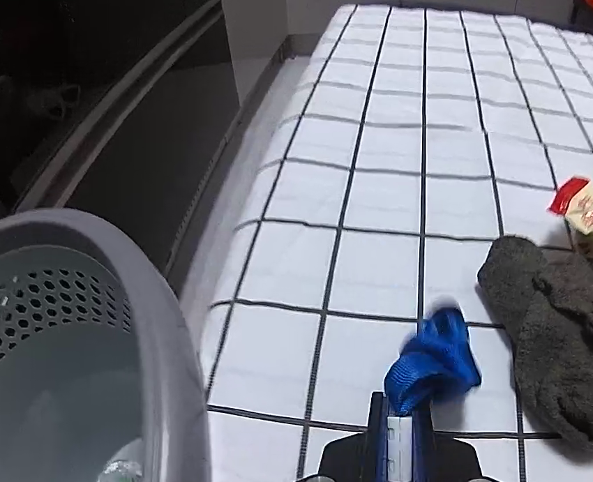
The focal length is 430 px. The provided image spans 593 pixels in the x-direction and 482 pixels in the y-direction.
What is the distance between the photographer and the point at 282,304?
17.8 cm

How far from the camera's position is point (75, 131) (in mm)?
440

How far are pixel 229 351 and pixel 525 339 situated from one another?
11.3cm

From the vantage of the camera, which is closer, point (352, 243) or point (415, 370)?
point (415, 370)

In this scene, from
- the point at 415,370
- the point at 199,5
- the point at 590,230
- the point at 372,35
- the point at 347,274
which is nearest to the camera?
the point at 415,370

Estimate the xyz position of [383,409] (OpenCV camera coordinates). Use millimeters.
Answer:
(21, 43, 103)

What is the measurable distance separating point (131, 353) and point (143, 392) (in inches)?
6.24

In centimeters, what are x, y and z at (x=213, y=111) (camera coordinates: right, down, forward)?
(-17.6, -26.3, 83.9)

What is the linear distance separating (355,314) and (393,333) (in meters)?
0.018

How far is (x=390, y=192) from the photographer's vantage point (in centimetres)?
22.0

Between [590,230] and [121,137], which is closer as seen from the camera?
[590,230]

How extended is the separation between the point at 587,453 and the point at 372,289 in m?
0.111

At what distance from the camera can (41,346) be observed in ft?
0.901

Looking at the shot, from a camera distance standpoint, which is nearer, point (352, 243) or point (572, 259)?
point (572, 259)

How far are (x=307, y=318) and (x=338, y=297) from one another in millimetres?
16

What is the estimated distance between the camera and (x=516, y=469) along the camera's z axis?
0.118m

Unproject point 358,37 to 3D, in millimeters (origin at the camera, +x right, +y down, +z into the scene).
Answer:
(49, -194, 371)

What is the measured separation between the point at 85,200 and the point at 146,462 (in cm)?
42.7

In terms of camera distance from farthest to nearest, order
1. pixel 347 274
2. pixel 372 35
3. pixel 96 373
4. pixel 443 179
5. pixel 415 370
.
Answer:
pixel 372 35
pixel 96 373
pixel 443 179
pixel 347 274
pixel 415 370

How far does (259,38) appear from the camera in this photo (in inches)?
41.82

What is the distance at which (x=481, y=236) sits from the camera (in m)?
0.192

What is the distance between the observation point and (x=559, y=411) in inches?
4.52

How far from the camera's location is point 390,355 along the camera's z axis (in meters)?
0.157
